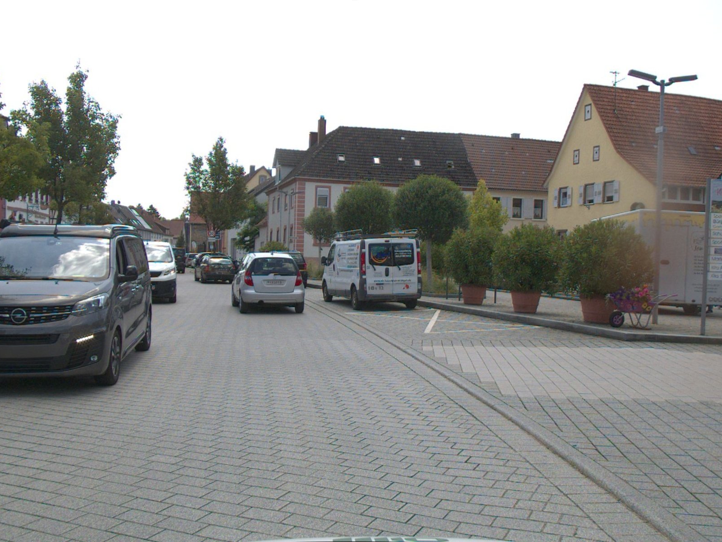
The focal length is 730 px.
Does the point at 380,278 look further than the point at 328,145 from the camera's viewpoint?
No

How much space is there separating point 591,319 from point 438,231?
39.1 feet

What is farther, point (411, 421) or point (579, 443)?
point (411, 421)

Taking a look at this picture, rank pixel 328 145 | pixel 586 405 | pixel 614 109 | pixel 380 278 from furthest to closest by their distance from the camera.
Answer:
pixel 328 145 > pixel 614 109 > pixel 380 278 > pixel 586 405

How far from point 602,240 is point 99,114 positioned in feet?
50.8

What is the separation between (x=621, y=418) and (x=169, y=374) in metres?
5.94

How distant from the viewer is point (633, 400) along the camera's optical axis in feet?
26.9

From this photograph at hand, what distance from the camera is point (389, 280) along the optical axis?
66.8ft

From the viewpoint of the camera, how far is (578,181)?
49.7 m

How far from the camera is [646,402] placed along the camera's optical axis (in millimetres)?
8380

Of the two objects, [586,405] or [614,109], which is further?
[614,109]

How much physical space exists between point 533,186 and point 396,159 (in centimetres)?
1169

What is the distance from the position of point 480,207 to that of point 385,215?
1416 centimetres

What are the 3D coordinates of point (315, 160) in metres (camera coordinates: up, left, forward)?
(8.42, 3.67, 58.09)

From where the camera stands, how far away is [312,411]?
7.64m

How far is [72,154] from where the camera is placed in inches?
863

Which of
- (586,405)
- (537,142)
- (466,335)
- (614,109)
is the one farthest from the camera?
(537,142)

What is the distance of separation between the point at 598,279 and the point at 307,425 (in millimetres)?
9688

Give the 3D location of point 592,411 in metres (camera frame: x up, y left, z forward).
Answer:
(-1.40, -2.42, 7.68)

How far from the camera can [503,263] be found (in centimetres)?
1863

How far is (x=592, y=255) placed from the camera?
1515 centimetres

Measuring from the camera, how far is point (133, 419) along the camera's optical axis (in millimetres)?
7141

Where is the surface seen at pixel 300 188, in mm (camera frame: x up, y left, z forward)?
(6105, 4669, 56493)
